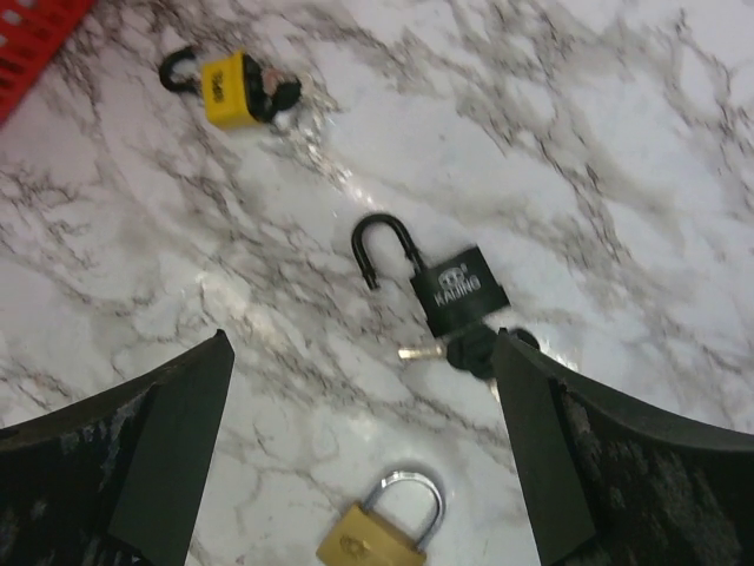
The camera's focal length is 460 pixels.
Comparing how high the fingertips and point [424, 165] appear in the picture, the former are lower.
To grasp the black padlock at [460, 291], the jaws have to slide right.
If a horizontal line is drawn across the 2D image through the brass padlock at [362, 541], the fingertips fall above it.
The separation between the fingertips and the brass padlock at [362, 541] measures 25.1 cm.
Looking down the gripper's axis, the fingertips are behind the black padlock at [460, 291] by 11.5 cm.
